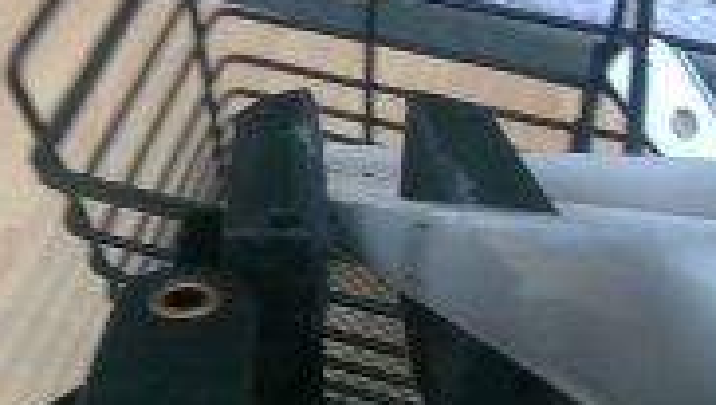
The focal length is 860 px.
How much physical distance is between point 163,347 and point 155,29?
297 millimetres

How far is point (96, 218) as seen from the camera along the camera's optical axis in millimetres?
293

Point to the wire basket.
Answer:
(273, 60)

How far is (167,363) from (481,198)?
0.114 feet

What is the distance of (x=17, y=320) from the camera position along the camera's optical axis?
27.3 centimetres

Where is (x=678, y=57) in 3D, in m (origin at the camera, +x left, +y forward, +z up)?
(-0.067, 0.185, 0.031)

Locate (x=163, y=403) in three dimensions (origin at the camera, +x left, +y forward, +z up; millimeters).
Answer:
(14, 60, -14)

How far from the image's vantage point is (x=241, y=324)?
69mm

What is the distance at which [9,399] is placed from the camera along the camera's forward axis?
258 mm

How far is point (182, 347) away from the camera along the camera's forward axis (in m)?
0.066

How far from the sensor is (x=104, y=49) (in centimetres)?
16.5

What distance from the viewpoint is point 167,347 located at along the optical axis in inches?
2.60

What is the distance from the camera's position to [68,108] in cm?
15.5
